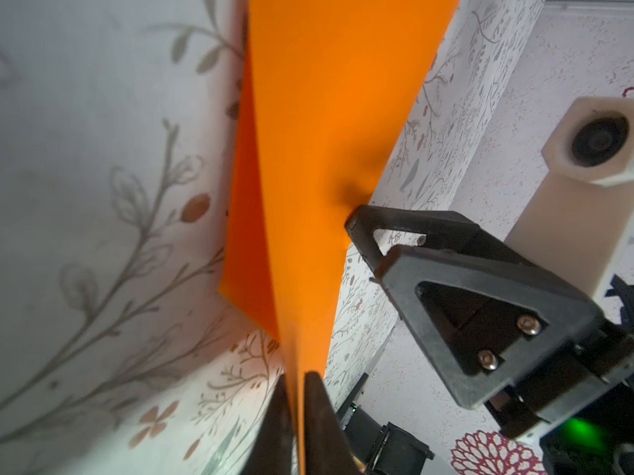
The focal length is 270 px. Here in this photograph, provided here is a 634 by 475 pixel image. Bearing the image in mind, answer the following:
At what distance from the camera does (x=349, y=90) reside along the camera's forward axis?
0.084 meters

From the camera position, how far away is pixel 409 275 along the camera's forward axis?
0.103 meters

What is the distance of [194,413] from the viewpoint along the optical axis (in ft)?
0.311

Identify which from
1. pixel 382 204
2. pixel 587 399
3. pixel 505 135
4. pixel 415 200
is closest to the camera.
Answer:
pixel 587 399

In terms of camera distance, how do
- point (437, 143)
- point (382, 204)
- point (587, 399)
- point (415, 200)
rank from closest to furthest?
point (587, 399) → point (382, 204) → point (437, 143) → point (415, 200)

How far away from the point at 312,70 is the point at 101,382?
0.087 meters

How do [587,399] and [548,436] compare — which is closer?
[587,399]

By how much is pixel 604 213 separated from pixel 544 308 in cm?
5.5

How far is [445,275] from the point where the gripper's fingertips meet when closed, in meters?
0.067

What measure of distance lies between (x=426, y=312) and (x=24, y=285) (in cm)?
11.6

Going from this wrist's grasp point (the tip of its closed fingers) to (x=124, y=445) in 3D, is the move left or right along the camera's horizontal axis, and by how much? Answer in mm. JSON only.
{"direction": "left", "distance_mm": 47}

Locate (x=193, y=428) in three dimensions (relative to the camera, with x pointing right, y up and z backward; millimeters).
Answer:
(-47, -68, -98)

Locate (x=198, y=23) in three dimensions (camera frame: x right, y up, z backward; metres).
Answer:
(-0.021, 0.035, -0.045)

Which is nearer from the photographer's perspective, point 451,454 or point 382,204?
point 382,204

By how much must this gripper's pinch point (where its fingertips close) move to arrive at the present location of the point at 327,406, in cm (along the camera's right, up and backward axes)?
(0.9, 0.5, 1.9)

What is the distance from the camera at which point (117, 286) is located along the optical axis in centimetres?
5.2

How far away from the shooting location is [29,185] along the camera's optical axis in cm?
3.5

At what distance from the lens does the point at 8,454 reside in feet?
0.154

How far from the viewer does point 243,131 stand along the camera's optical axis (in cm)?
6.2

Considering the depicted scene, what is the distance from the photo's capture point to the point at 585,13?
517 mm

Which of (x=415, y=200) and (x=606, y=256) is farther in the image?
(x=415, y=200)

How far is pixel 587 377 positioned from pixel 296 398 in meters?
0.117

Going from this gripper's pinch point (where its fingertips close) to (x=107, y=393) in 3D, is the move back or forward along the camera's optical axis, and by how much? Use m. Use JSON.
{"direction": "back", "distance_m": 0.034}

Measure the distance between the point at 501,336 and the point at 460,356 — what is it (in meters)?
0.019

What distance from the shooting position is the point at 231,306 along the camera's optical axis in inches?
3.42

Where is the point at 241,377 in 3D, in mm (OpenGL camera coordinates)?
(-33, -57, -114)

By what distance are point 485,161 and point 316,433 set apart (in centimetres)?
70.0
